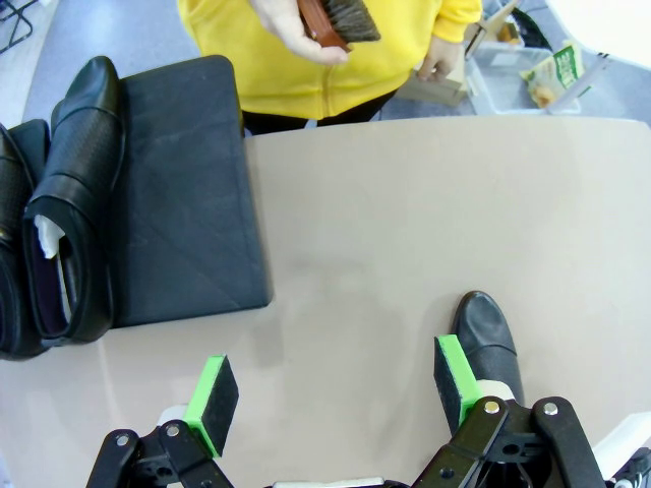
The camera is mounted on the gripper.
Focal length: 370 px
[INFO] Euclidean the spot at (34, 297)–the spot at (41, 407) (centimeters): 24.3
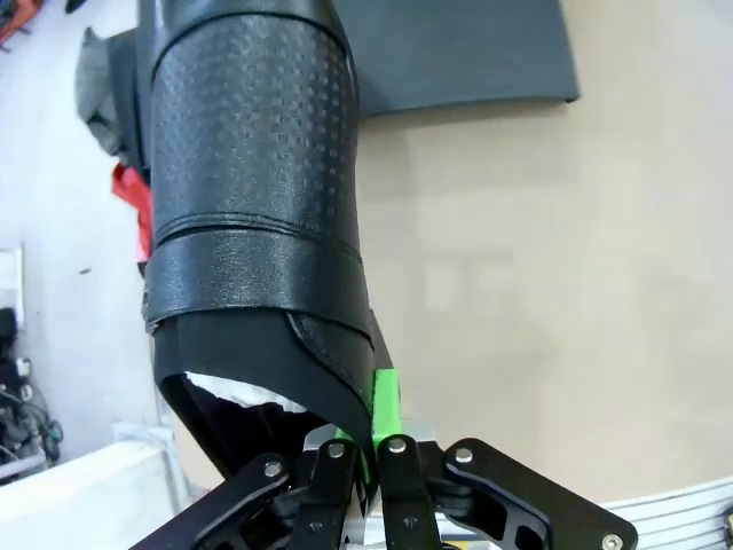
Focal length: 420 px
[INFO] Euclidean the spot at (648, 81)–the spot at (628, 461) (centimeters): 40.3
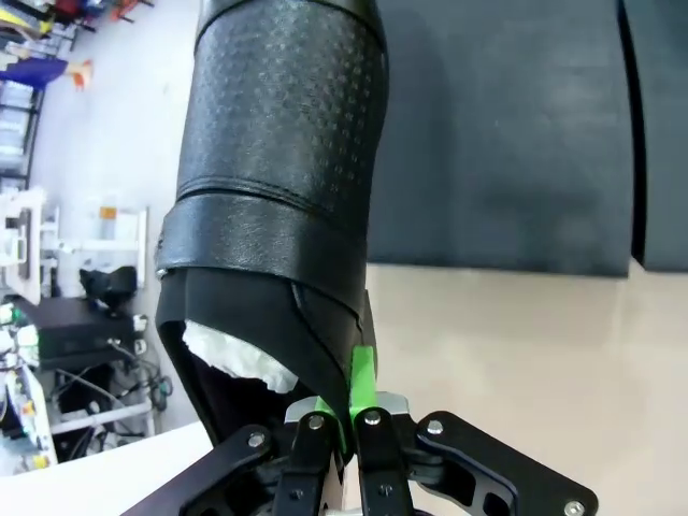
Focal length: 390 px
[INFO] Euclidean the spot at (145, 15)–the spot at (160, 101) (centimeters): 110.8
